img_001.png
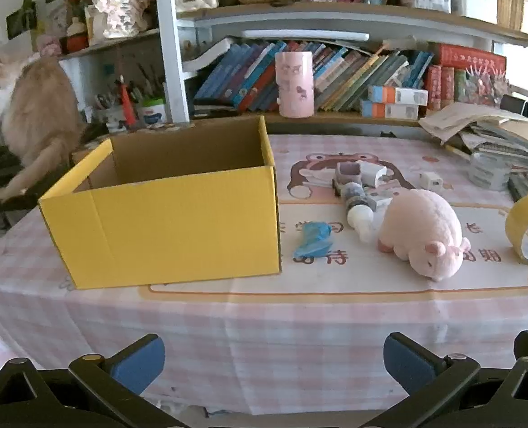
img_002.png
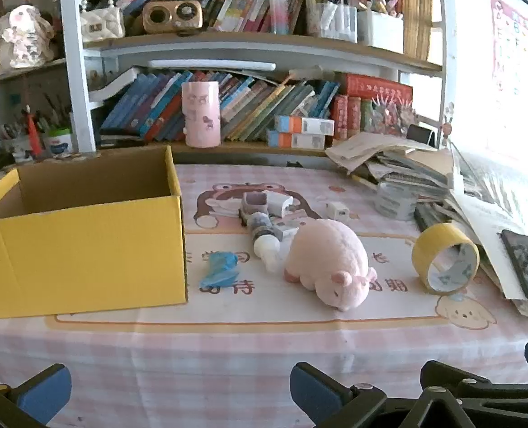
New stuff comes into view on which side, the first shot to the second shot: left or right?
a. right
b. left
a

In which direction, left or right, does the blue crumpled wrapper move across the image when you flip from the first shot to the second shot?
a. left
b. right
a

